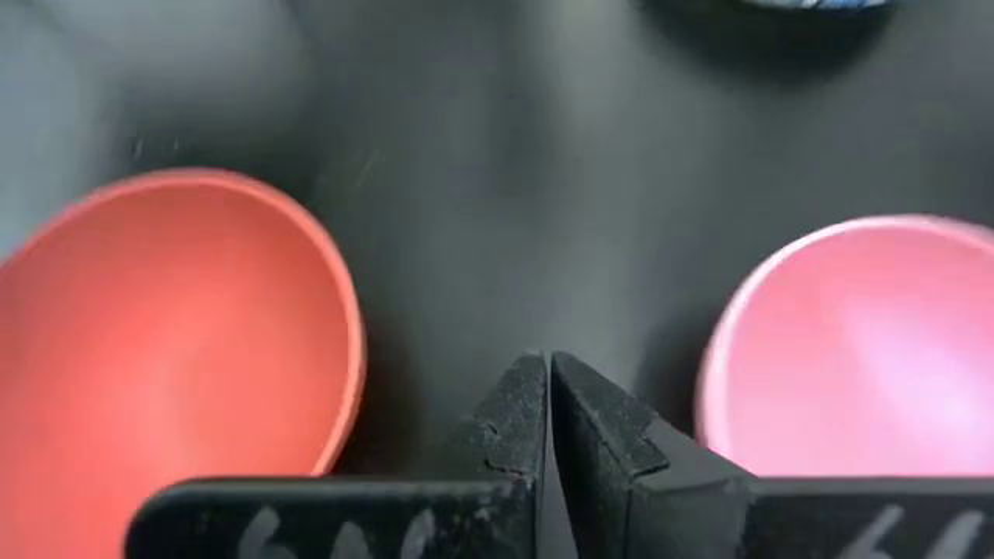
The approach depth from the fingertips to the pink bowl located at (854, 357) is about 89 millimeters.
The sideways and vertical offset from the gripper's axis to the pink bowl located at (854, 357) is 137 millimeters right and 44 millimeters down.
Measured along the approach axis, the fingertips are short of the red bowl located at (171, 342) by 109 millimeters.
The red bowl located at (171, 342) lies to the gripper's left.
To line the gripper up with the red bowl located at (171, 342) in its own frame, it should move 162 millimeters left and 48 millimeters down.
